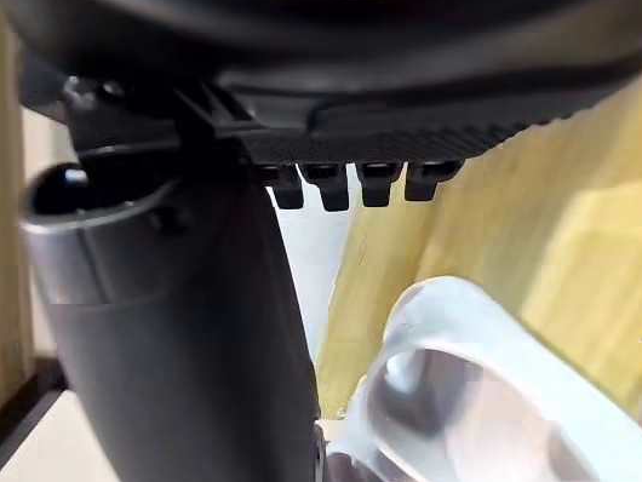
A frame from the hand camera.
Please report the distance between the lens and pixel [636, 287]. About 127mm.
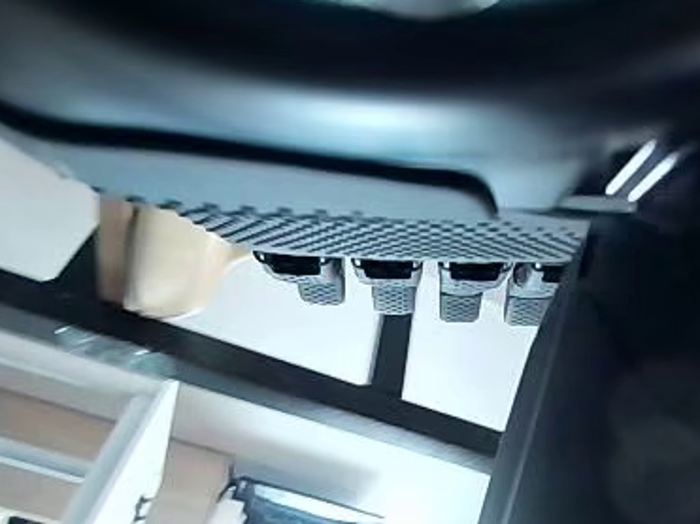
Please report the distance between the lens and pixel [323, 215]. About 72mm.
